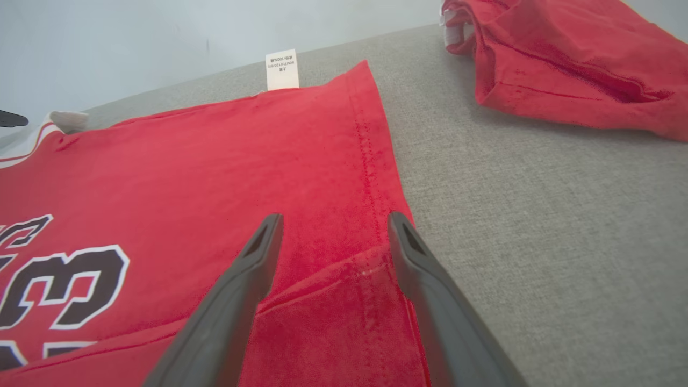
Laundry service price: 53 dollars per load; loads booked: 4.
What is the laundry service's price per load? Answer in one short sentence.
The laundry service costs 53 dollars per load.
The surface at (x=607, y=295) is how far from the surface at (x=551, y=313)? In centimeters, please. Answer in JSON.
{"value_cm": 2.4}
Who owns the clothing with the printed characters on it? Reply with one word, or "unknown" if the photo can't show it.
Unknown
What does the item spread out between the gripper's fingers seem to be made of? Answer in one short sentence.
It seems to be made of soft woven or knitted fabric.
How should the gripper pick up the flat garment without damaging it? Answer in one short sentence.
It should pinch a folded edge gently and lift slowly so the cloth doesn't snag or stretch.
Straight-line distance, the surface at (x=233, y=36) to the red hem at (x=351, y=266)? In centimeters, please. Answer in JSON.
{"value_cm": 48.9}
